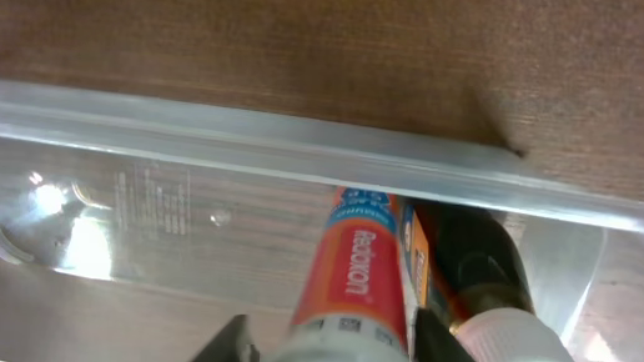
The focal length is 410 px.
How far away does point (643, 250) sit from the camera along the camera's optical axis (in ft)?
0.661

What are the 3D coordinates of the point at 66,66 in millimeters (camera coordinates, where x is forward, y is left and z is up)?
(202, 129, 58)

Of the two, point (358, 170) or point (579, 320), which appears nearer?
point (358, 170)

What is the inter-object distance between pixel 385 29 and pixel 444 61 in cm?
3.0

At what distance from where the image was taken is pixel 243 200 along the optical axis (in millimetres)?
215

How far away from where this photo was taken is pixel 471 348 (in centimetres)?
10.6

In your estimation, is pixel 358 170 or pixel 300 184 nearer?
pixel 358 170

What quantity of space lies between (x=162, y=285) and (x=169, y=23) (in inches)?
5.80

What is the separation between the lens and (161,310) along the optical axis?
0.246m

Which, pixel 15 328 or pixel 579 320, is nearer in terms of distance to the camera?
pixel 579 320

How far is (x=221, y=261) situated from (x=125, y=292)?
6.9 centimetres

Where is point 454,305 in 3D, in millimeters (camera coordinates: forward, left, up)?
(123, -41, -38)

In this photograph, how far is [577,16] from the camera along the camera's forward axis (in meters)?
0.171

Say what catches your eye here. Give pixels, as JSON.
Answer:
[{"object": "tube", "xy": [360, 276]}]

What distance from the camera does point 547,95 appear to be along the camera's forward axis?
18.2 centimetres

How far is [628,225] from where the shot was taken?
97 mm

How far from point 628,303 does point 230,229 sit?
215 millimetres

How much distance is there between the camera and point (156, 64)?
0.646ft
